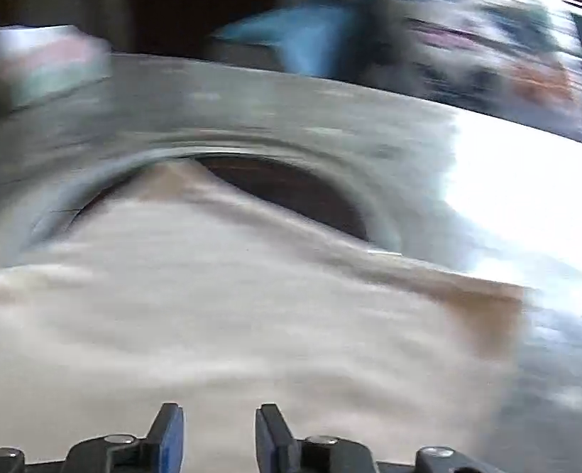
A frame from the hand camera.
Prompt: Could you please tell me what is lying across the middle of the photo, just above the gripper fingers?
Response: A beige cloth

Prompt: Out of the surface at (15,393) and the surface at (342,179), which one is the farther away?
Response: I'd go with the surface at (342,179).

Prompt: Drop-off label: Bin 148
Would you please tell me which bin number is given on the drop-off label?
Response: Bin 148

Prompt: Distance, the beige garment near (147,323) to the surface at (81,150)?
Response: Roughly 24.6 cm in a straight line.

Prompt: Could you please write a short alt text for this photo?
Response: A blurry view of a beige cloth spread partly over a round opening in a shiny grey surface.

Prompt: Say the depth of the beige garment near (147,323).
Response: 27.5 cm, roughly.

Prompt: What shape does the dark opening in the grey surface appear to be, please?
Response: The dark opening appears to be round.

